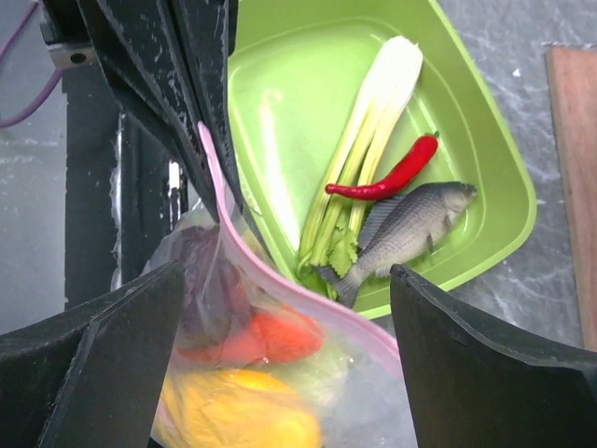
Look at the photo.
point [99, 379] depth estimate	8.8 centimeters
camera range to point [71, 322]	8.9 centimeters
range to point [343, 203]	43.5 centimeters
